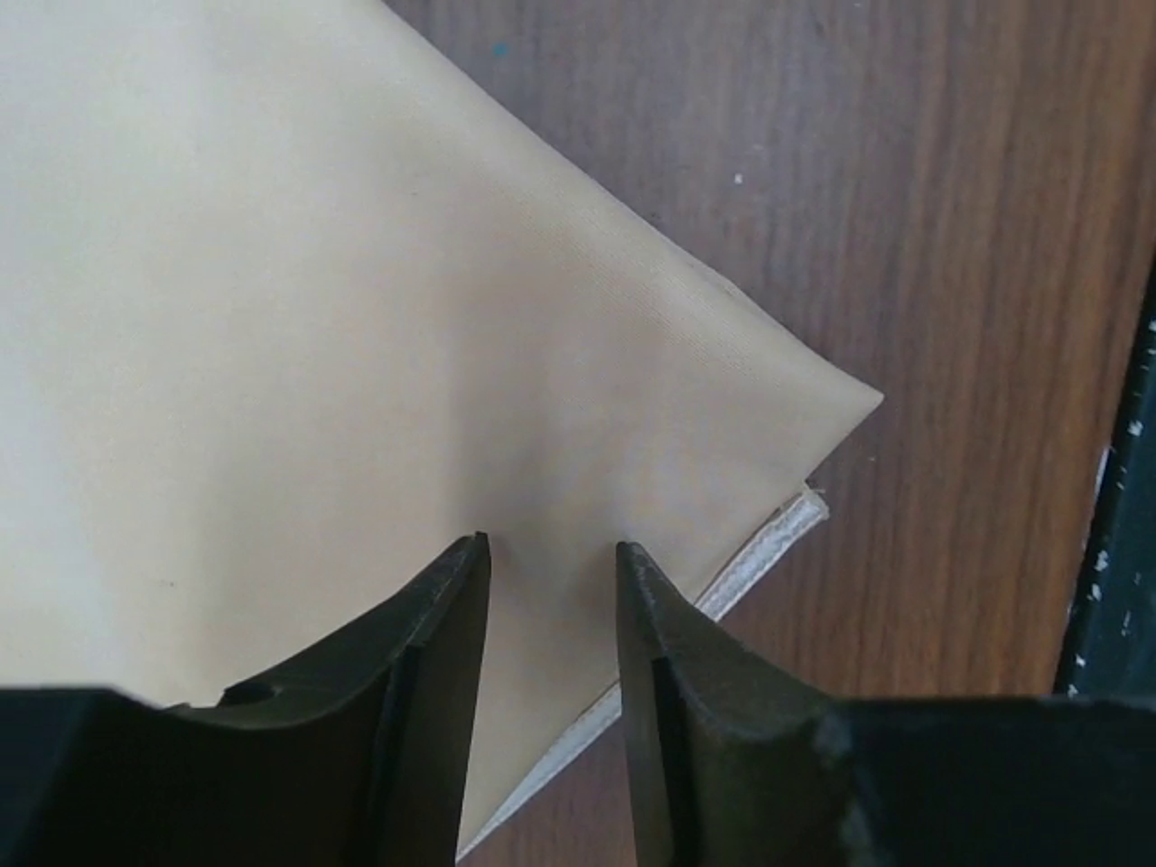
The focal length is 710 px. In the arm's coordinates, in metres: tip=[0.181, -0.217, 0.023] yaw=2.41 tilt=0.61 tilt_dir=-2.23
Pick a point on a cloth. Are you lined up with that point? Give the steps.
Cloth: pixel (331, 329)
Going straight down, the gripper lands at: (555, 535)
Error right in the image ≈ -0.047 m
Error up in the image ≈ 0.046 m
Image right, in the arm's axes = (cos(yaw), sin(yaw)) = (cos(2.41), sin(2.41)) = (-0.744, 0.668)
Image up, in the arm's axes = (-sin(yaw), cos(yaw)) = (-0.668, -0.744)
Move = error right × image right + error up × image up = -0.047 × (-0.744, 0.668) + 0.046 × (-0.668, -0.744) = (0.004, -0.066) m
Goal = tip + move = (0.181, -0.217) + (0.004, -0.066) = (0.185, -0.283) m
Distance to move = √(0.004² + (-0.066)²) = 0.066 m
Lined up (within 0.02 m)? 0.066 ≥ 0.02, so no
